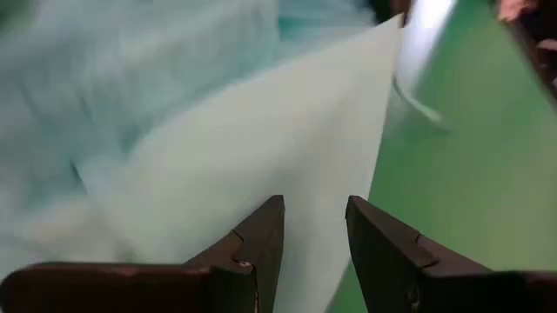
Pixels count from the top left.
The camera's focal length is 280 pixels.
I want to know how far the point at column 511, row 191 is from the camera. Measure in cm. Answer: ~21.0 cm
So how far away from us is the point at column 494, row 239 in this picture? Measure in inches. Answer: ~7.3 in
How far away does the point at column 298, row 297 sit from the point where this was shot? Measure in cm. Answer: ~15.2 cm
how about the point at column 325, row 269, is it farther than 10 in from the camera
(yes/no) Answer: no
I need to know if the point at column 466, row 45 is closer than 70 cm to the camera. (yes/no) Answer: yes
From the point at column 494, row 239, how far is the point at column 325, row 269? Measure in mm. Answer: ~120 mm
